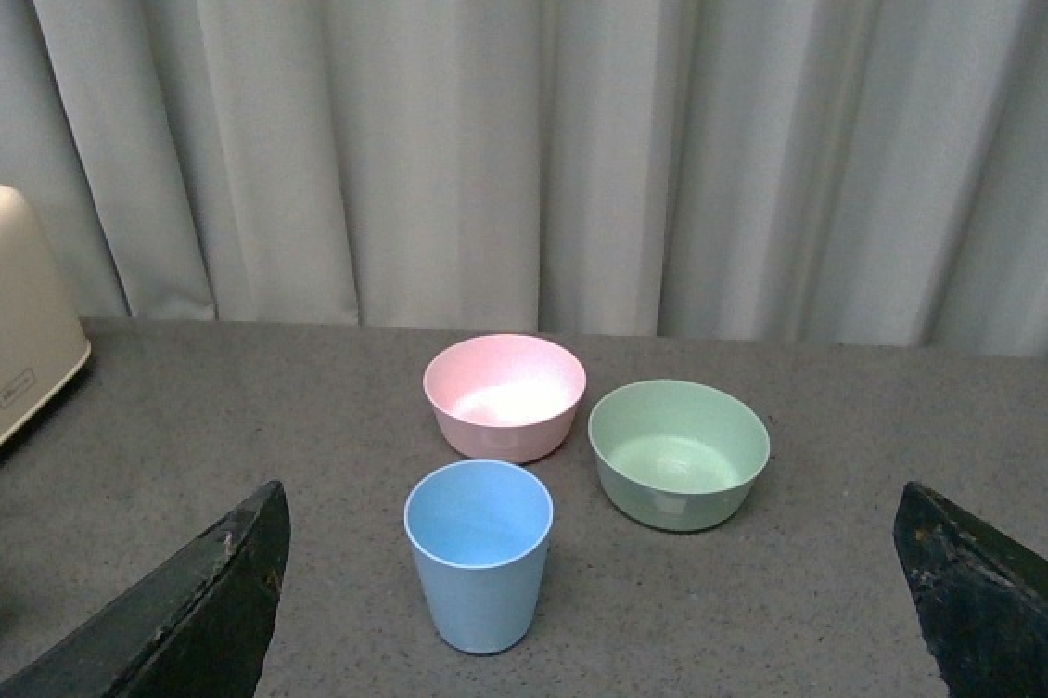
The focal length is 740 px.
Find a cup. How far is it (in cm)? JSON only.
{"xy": [475, 513], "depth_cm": 42.6}
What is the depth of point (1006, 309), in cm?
68.5
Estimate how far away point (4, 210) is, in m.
0.542
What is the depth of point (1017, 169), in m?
0.632
